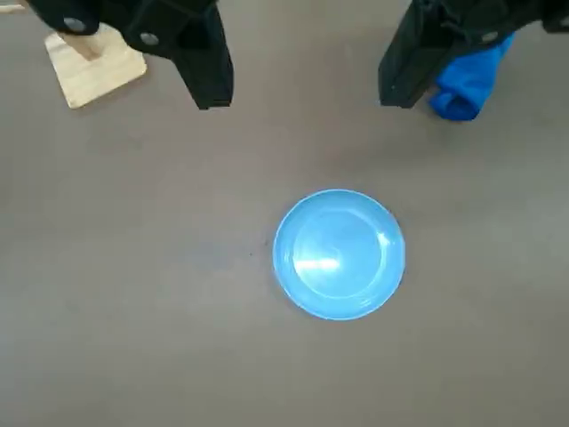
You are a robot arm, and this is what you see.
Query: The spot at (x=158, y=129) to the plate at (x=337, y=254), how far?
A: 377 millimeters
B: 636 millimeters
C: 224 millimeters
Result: A
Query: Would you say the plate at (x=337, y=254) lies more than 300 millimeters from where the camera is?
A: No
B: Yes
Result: B
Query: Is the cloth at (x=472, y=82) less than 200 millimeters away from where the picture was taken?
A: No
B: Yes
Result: A
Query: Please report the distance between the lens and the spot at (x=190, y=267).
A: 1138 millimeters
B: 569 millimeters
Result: B
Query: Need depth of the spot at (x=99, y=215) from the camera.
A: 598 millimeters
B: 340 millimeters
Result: A
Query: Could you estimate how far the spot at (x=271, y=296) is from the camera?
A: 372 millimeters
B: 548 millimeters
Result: B
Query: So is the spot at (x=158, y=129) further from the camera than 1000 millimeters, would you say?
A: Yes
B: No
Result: B
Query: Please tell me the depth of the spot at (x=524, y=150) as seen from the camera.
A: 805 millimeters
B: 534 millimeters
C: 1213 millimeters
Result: B
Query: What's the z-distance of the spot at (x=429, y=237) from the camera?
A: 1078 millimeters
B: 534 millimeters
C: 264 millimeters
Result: B
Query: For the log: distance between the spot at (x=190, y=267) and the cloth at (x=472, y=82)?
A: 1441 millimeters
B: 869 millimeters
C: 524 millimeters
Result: C
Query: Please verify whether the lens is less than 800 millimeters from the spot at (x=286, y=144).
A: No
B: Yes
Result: B
